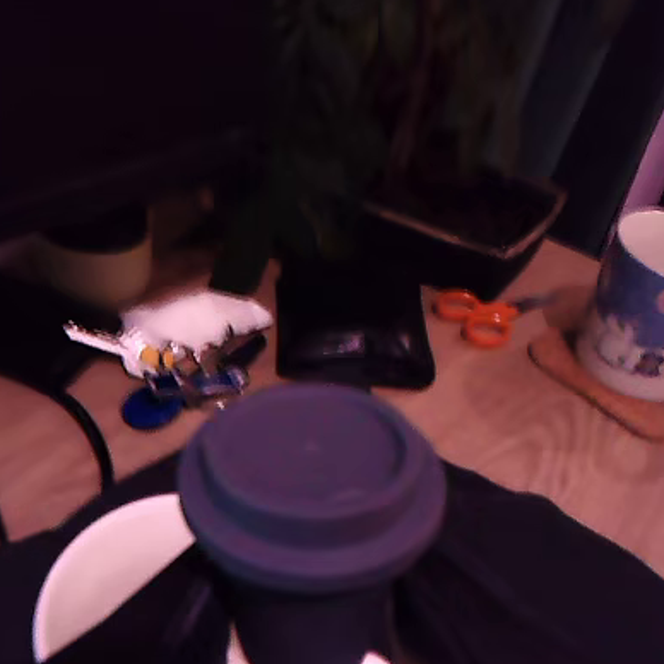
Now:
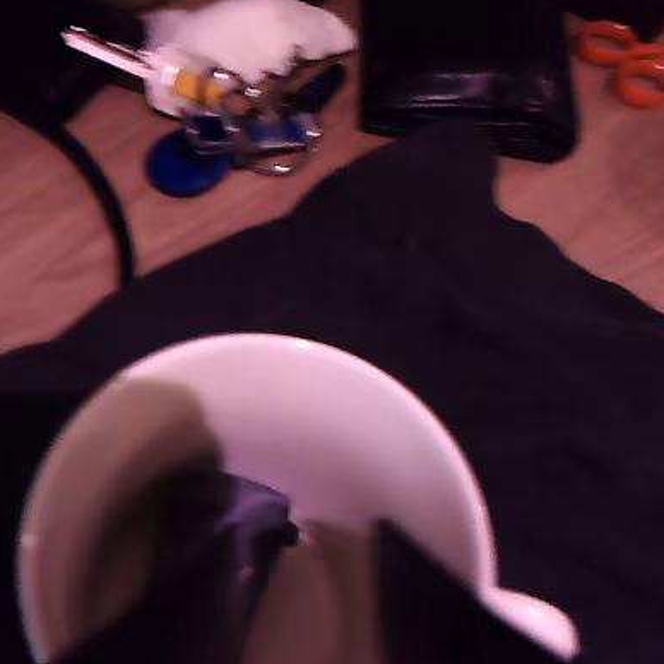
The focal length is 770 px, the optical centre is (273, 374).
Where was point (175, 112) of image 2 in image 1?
[143, 375]
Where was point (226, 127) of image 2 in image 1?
[179, 382]
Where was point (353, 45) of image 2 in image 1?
[270, 322]
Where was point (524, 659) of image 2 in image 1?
on the gripper
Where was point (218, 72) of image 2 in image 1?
[173, 347]
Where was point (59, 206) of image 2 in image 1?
[58, 442]
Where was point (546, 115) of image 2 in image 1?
[409, 358]
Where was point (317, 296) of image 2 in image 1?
hidden
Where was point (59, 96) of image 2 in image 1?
[61, 369]
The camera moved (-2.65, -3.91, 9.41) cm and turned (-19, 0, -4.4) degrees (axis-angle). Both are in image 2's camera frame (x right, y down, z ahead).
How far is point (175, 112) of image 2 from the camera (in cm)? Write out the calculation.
Same point in image 1: (143, 375)
Lens distortion: small
Corrected for the turn = (143, 375) rotated by (19, 0, 4.4) degrees = (146, 99)
Shift in x = 146 - 175 = -29 px
Pixels from centre = 146 - 273 = -127 px
Depth = (focal length × move right - pixels from centre × move ahead) / shift = (770 × (-2.65) - (-127) × 9.41) / (-29) = (-2040.5 - (-1195.07)) / (-29) = -845.43 / (-29) = 29.2 cm
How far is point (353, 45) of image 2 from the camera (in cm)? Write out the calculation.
Same point in image 1: (270, 322)
Lens distortion: small
Corrected for the turn = (270, 322) rotated by (19, 0, 4.4) degrees = (285, 50)
Shift in x = 285 - 353 = -68 px
Pixels from centre = 285 - 273 = 12 px
Depth = (focal length × move right - pixels from centre × move ahead) / shift = (770 × (-2.65) - 12 × 9.41) / (-68) = (-2040.5 - 112.92) / (-68) = -2153.42 / (-68) = 31.7 cm
